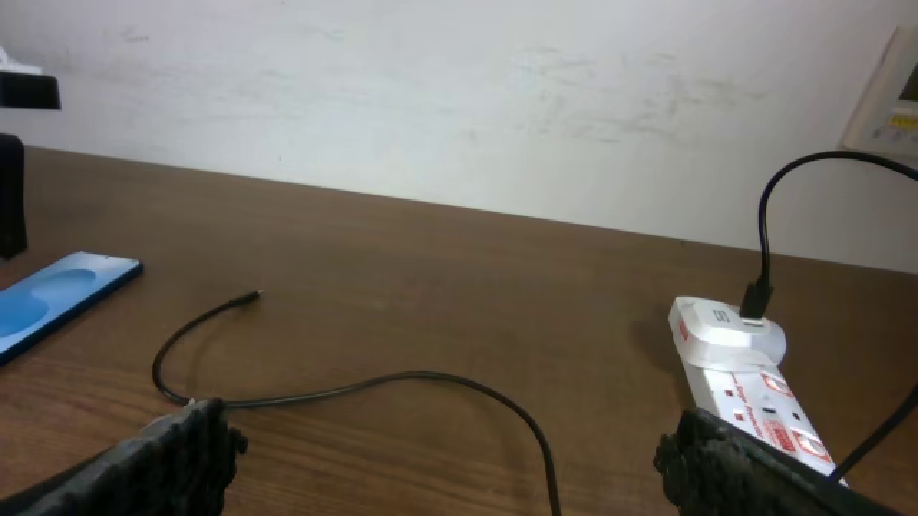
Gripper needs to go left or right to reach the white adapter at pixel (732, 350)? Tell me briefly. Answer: Relative to the gripper, the white adapter at pixel (732, 350) is on the right.
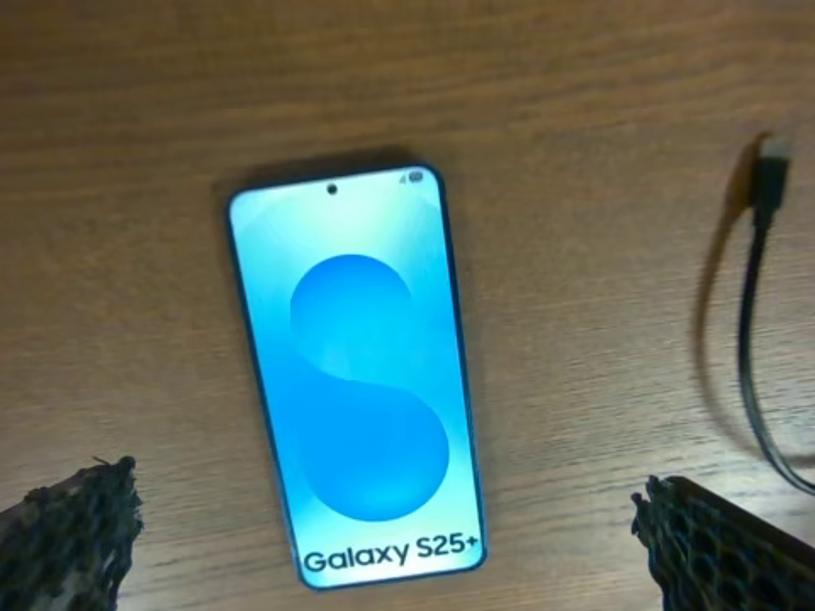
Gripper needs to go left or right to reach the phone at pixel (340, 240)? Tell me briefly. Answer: Relative to the gripper, the phone at pixel (340, 240) is on the left.
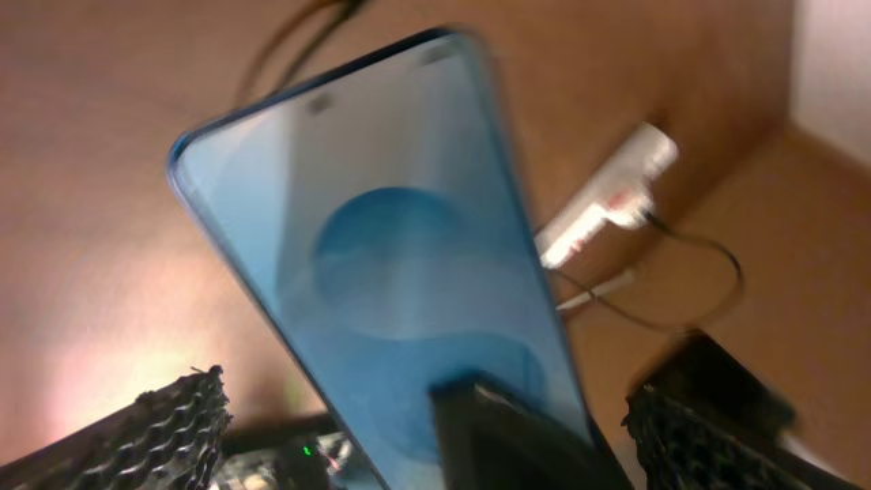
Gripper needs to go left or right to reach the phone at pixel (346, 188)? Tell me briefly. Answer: Relative to the gripper, the phone at pixel (346, 188) is on the left.
